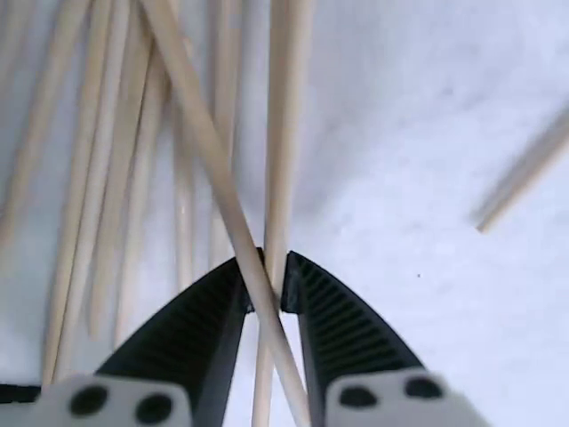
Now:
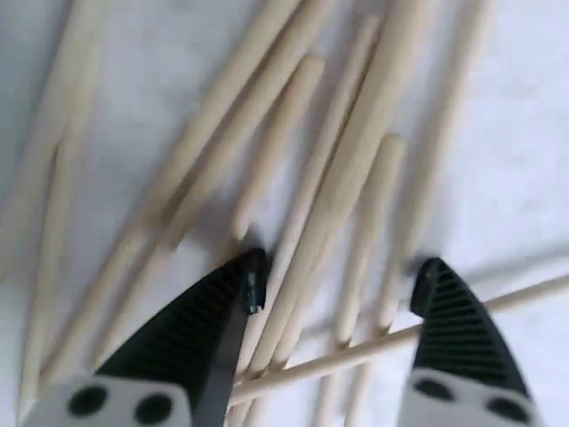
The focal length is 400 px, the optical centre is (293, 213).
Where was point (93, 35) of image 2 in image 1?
out of view
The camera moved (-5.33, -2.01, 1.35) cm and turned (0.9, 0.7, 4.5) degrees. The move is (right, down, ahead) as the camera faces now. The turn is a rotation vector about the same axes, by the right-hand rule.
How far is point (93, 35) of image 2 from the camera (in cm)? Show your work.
Same point in image 1: out of view, so can't triangulate
Estimated depth ≈ 9.2 cm
